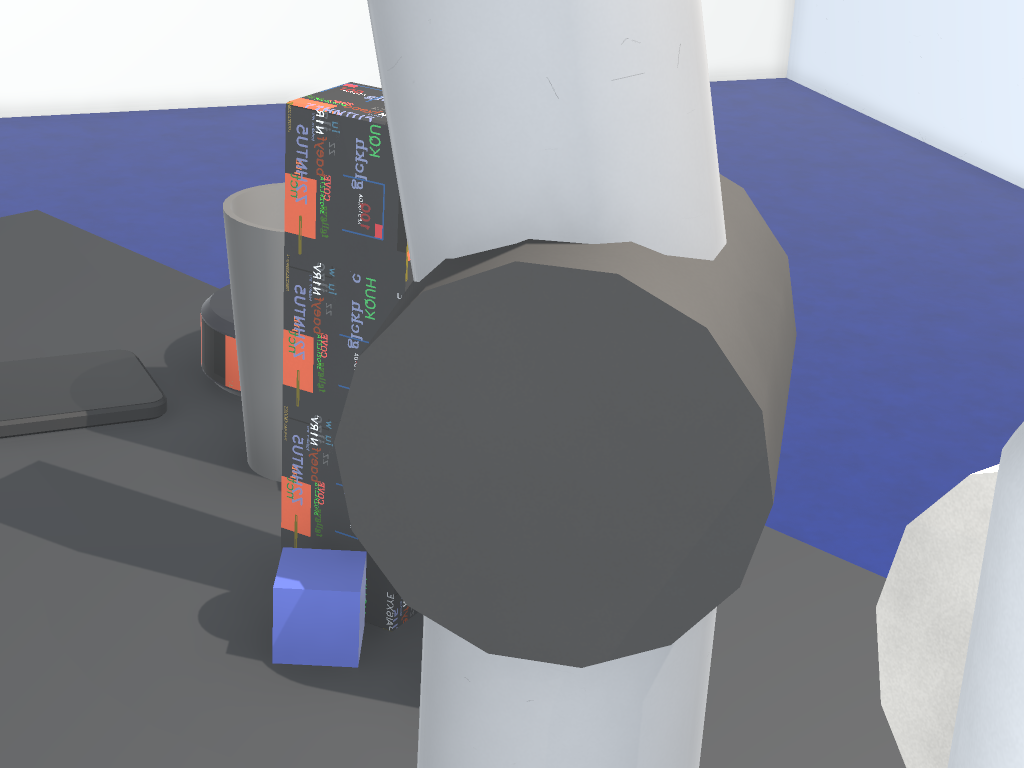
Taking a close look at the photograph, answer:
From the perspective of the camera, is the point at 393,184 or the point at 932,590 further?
the point at 393,184

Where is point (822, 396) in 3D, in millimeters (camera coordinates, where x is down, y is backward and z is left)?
(18, -2771, -448)

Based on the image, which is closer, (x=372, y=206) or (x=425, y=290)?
(x=425, y=290)

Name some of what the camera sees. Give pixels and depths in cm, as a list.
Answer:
- cube [319, 607]: 66.0 cm

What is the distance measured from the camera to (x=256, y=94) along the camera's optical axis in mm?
4085

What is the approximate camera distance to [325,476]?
0.686 m

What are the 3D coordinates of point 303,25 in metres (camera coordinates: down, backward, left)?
(-0.760, -4.068, 0.442)

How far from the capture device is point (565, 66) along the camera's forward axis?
0.379 meters

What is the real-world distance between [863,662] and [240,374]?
0.282 m

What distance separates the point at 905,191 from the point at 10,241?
2.913 m

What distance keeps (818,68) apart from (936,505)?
4.148 m

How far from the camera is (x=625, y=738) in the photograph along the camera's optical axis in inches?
17.27

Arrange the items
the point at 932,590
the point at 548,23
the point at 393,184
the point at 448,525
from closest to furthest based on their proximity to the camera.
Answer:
1. the point at 548,23
2. the point at 448,525
3. the point at 932,590
4. the point at 393,184

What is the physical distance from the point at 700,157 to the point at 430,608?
0.112 meters

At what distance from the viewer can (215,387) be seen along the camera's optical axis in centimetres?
89.0

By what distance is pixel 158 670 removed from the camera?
26.01 inches

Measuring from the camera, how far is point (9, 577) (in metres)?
0.715

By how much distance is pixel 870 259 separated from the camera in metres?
3.361
